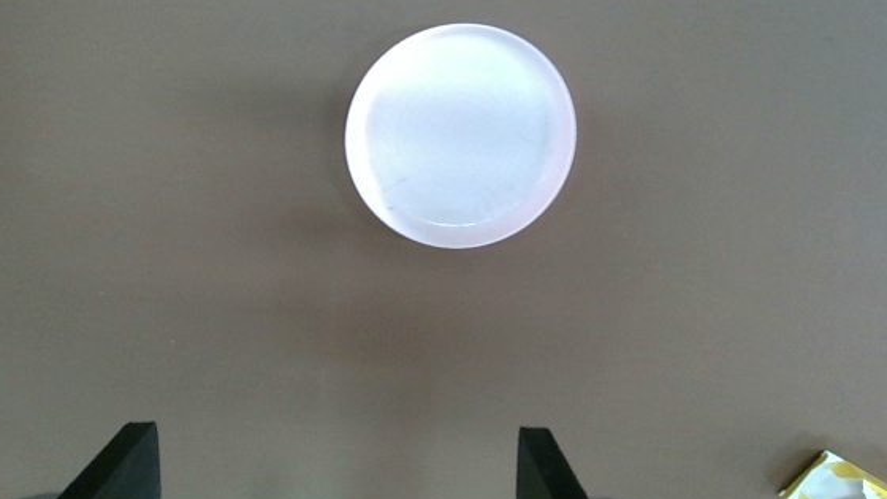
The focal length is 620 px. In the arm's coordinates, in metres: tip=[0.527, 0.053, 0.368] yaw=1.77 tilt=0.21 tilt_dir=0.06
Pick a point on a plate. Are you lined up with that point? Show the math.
Plate: pixel (463, 121)
Where the gripper would land: (378, 152)
Offset right in the picture ≈ 0.068 m
Offset up in the picture ≈ 0.026 m
Picture right, in the arm's axes = (cos(yaw), sin(yaw)) = (cos(1.77), sin(1.77)) = (-0.198, 0.980)
Picture up, in the arm's axes = (-sin(yaw), cos(yaw)) = (-0.980, -0.198)
Move = offset right * picture right + offset up * picture up = 0.068 * (-0.198, 0.980) + 0.026 * (-0.980, -0.198) = (-0.039, 0.061) m
Target = tip + move = (0.527, 0.053) + (-0.039, 0.061) = (0.488, 0.114) m
Length of the move = sqrt((-0.039)^2 + 0.061^2) = 0.072 m
Lined up (within 0.02 m)? 0.072 >= 0.02, so no
